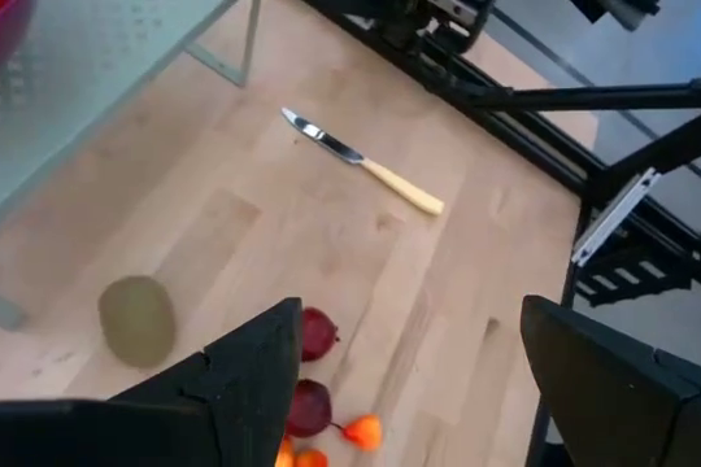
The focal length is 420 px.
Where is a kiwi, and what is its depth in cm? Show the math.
Position in the image: (135, 302)
Edges: (131, 276), (144, 367)
Size in pixels = sqrt((144 - 131)^2 + (367 - 276)^2) = 92 px
Physical size: about 7.4 cm
Depth = focal length * physical size / size in pixels = 420 * 7.4 / 92 = 33.8 cm
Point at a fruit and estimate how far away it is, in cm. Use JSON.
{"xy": [310, 410], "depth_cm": 33.8}
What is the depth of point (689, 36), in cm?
266.0
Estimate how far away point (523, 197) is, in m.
0.578
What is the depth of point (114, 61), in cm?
26.0
